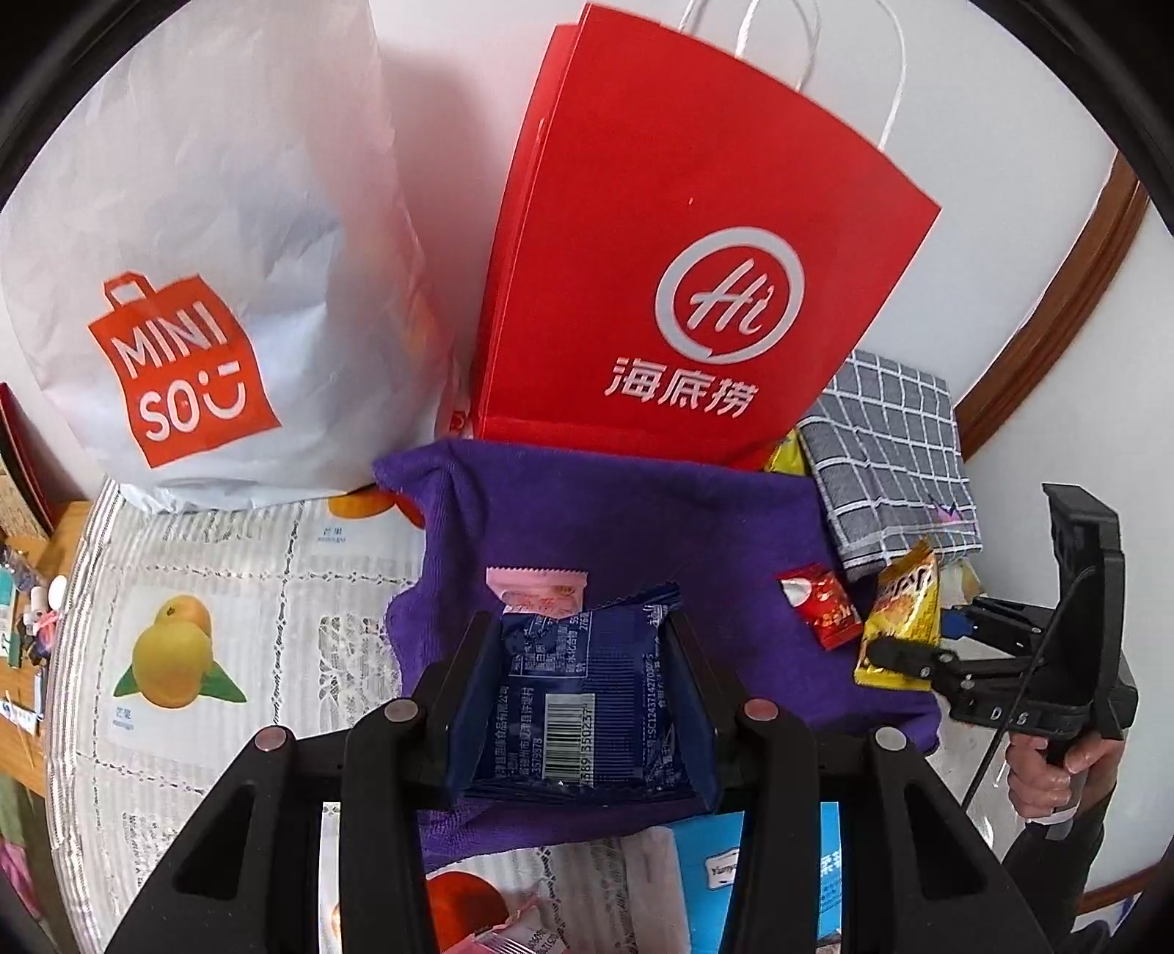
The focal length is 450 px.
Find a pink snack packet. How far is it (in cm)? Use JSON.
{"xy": [552, 594], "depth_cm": 22.5}
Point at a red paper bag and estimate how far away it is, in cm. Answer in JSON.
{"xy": [698, 243], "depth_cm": 17.5}
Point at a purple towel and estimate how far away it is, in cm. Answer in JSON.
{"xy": [719, 531], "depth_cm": 30.8}
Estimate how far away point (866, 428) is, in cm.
36.5
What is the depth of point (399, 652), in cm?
18.5
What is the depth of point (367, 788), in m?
0.053
